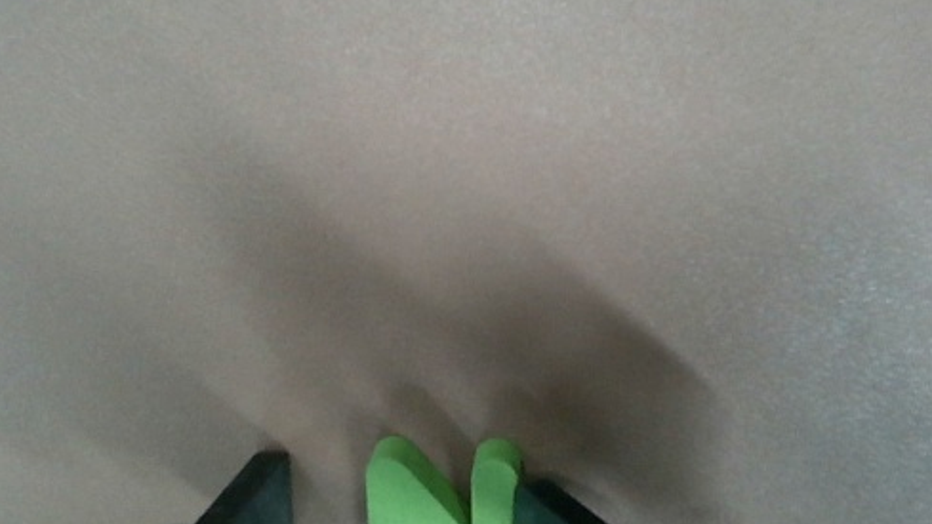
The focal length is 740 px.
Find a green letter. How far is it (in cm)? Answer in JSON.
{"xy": [414, 507], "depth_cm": 14.4}
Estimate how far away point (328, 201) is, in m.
0.14
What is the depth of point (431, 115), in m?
0.13
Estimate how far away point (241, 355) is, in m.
0.15
